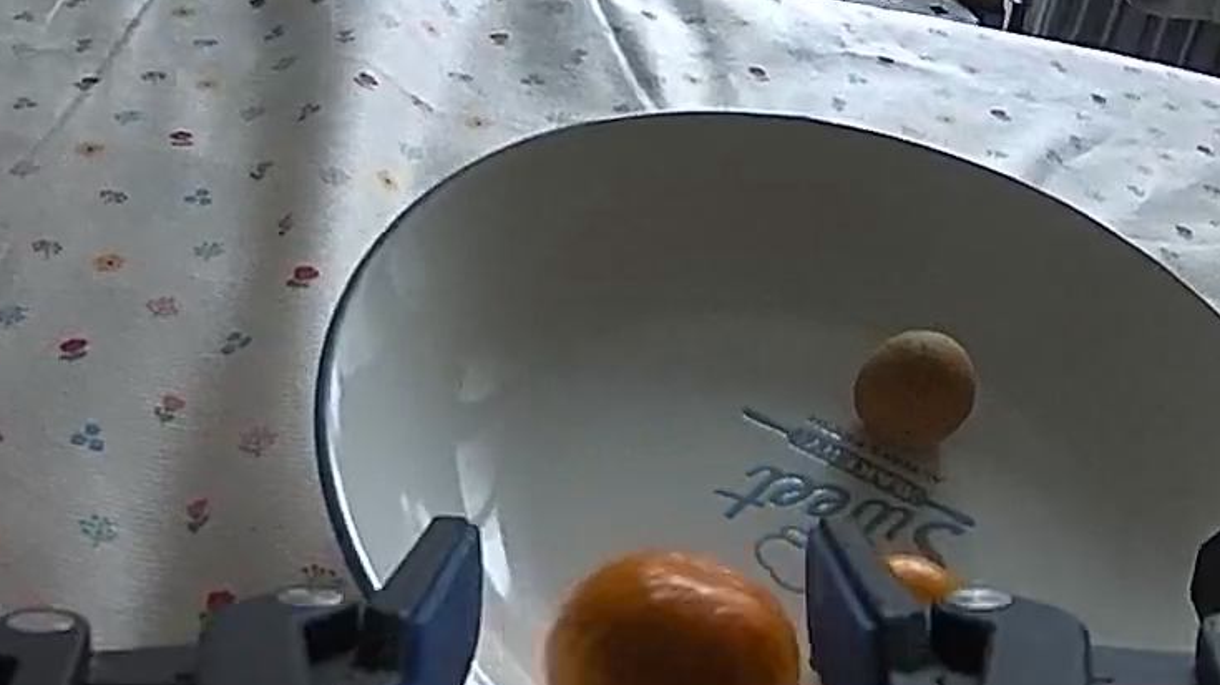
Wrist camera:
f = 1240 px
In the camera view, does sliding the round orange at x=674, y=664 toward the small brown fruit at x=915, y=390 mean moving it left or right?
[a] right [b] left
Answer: a
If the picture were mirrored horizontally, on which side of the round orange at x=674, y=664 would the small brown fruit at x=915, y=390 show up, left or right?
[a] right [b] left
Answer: b
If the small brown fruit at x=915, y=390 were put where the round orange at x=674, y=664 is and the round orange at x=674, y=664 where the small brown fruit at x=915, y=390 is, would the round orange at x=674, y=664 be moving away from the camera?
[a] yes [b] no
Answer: a
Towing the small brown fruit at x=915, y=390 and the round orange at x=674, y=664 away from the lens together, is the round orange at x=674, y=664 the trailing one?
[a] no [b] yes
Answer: b
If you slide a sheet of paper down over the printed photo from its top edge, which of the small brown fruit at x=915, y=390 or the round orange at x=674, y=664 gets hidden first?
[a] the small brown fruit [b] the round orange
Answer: a
